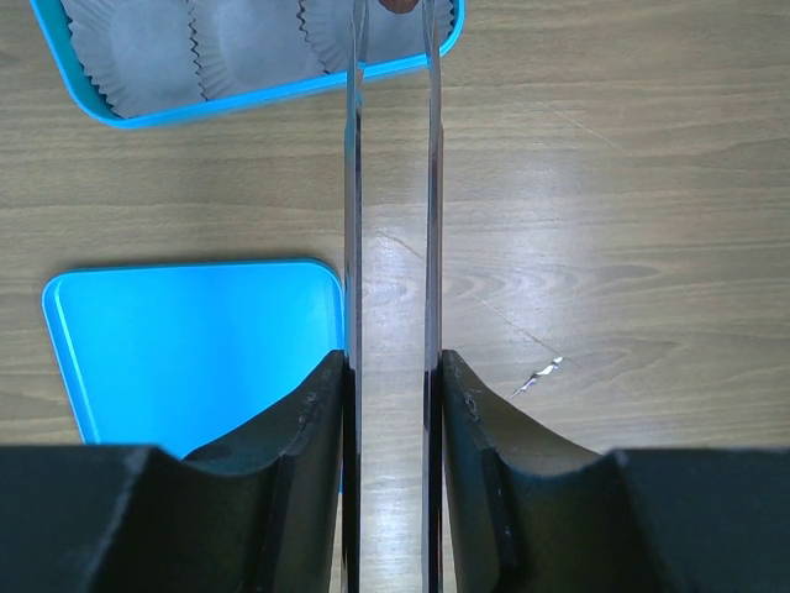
| claw tip to the blue lid at <174, 352> distance | 23.2 cm. |
| the blue box at <53, 21> lateral offset | 15.3 cm to the left. |
| the blue box at <53, 21> distance along gripper axis | 15.3 cm. |
